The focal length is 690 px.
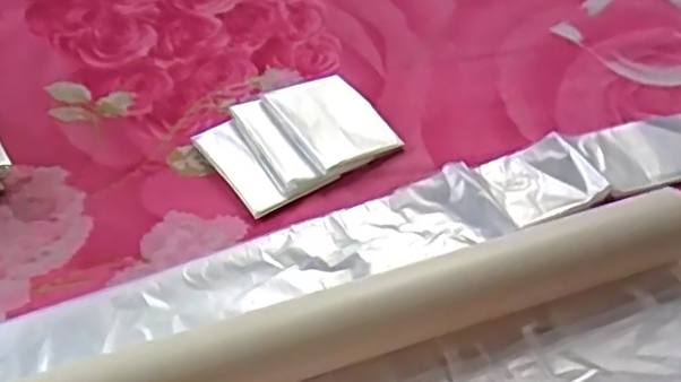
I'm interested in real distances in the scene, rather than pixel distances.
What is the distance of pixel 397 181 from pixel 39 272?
220mm

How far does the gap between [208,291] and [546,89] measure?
0.909ft

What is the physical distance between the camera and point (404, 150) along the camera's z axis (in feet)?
1.501

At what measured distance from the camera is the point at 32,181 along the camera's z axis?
43.9cm

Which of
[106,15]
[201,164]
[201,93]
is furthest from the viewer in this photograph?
[106,15]

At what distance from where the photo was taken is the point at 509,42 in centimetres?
53.1

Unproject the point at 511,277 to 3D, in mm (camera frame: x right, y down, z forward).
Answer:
(92, 47, 374)

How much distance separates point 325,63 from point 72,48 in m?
0.193

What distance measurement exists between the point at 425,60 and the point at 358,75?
0.055m

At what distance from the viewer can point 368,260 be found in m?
0.393

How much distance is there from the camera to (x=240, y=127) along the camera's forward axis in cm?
46.1

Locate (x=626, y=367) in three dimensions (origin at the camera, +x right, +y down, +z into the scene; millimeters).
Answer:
(145, 90, 352)

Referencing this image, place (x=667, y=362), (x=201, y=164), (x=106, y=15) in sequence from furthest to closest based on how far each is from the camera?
(x=106, y=15)
(x=201, y=164)
(x=667, y=362)

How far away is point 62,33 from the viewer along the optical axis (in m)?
0.537

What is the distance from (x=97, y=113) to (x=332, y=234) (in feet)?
0.644

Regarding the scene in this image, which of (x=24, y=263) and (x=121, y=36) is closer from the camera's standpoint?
(x=24, y=263)

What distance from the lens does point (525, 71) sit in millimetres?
506

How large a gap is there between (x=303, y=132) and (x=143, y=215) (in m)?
0.114

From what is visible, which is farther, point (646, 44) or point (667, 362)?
point (646, 44)

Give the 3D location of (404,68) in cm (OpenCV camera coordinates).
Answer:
(4.7, -9.1, 51.3)

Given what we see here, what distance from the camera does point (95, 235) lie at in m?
0.414

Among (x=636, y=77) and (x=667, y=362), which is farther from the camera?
(x=636, y=77)

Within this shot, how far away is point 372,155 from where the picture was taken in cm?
44.9
